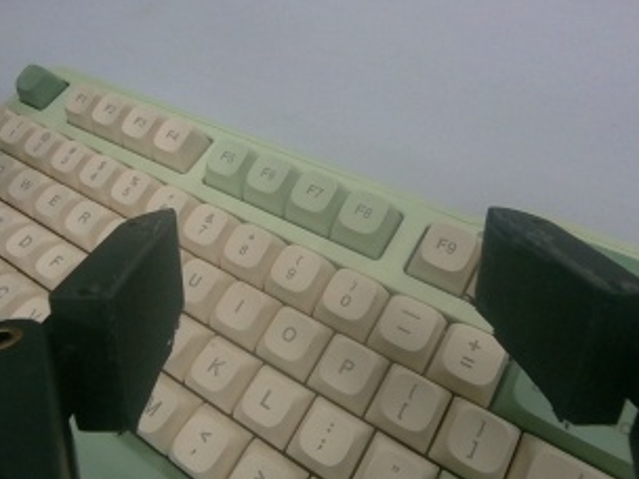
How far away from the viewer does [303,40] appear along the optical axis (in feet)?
0.895

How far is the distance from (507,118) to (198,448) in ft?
0.637

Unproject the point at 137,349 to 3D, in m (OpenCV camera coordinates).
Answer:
(-0.030, 0.018, 0.074)

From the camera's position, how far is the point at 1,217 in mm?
174

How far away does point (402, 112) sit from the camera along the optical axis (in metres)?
0.230

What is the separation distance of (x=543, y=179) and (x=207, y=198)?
5.55 inches

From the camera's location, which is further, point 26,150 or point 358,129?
point 358,129

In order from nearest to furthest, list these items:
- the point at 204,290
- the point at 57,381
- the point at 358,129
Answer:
the point at 57,381 < the point at 204,290 < the point at 358,129

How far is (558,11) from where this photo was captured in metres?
0.262

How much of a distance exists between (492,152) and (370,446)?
146mm

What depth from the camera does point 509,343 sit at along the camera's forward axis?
9.0 cm

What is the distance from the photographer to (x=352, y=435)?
0.390 feet

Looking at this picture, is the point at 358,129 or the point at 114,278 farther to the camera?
the point at 358,129

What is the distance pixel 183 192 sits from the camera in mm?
165

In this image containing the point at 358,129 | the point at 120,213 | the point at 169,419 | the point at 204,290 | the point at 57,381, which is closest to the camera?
the point at 57,381

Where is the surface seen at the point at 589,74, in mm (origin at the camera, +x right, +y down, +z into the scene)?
(133, -82, 232)

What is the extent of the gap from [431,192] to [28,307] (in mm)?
162

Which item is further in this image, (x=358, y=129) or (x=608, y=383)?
(x=358, y=129)

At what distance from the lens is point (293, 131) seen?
23.1cm

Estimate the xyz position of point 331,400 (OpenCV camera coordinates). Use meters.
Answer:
(0.003, 0.045, 0.129)

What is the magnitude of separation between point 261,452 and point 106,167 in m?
0.124

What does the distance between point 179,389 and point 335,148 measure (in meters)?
0.134

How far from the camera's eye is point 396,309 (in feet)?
0.435
